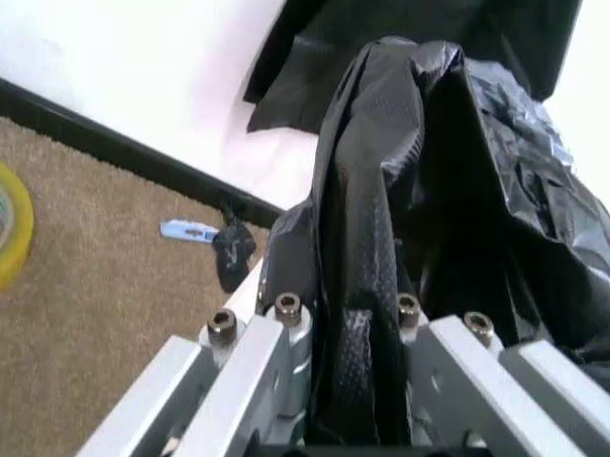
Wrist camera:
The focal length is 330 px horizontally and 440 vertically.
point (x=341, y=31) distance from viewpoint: 14 in
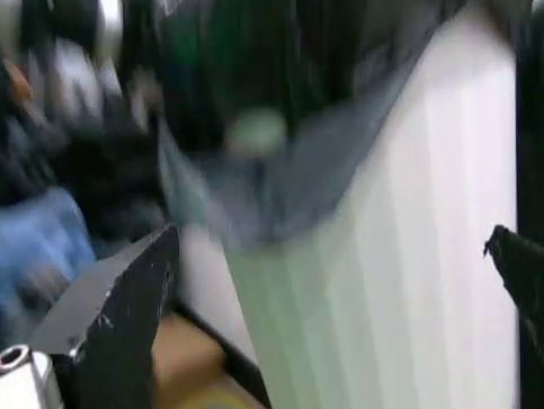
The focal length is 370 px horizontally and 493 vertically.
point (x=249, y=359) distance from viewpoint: 29 in
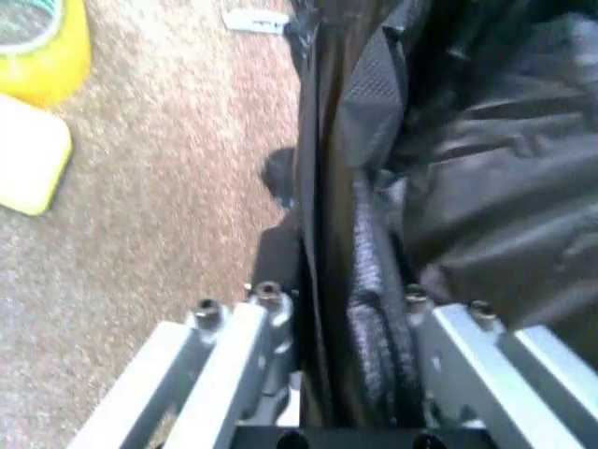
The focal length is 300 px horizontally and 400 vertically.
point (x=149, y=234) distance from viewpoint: 12 in
